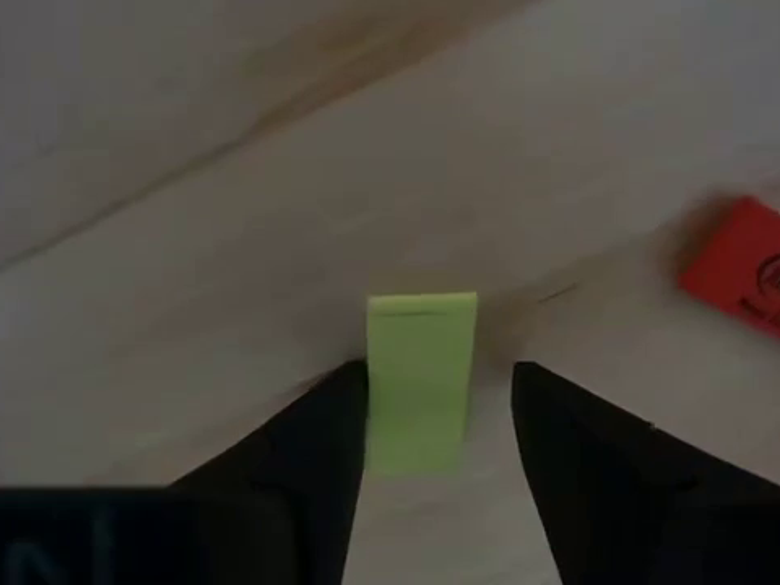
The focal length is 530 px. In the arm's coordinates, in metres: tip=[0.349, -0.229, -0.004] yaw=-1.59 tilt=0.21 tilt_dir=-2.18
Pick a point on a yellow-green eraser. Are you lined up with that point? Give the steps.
Yellow-green eraser: at (418, 324)
Going straight down, the gripper lands at: (446, 388)
Offset right in the picture ≈ -0.005 m
Offset up in the picture ≈ 0.014 m
Picture right, in the arm's axes = (cos(yaw), sin(yaw)) = (cos(-1.59), sin(-1.59)) = (-0.019, -1.000)
Picture up, in the arm's axes = (-sin(yaw), cos(yaw)) = (1.000, -0.019)
Move = offset right * picture right + offset up * picture up = -0.005 * (-0.019, -1.000) + 0.014 * (1.000, -0.019) = (0.014, 0.005) m
Target = tip + move = (0.349, -0.229) + (0.014, 0.005) = (0.363, -0.224) m
Length of the move = sqrt(0.014^2 + 0.005^2) = 0.015 m
Lined up (within 0.02 m)? 0.015 < 0.02, so yes
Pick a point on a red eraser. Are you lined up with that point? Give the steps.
Red eraser: at (769, 273)
Going straight down, the gripper lands at: (446, 388)
Offset right in the picture ≈ 0.066 m
Offset up in the picture ≈ 0.023 m
Picture right, in the arm's axes = (cos(yaw), sin(yaw)) = (cos(-1.59), sin(-1.59)) = (-0.019, -1.000)
Picture up, in the arm's axes = (-sin(yaw), cos(yaw)) = (1.000, -0.019)
Move = offset right * picture right + offset up * picture up = 0.066 * (-0.019, -1.000) + 0.023 * (1.000, -0.019) = (0.022, -0.066) m
Target = tip + move = (0.349, -0.229) + (0.022, -0.066) = (0.371, -0.295) m
Length of the move = sqrt(0.022^2 + (-0.066)^2) = 0.070 m
Lined up (within 0.02 m)? 0.070 >= 0.02, so no
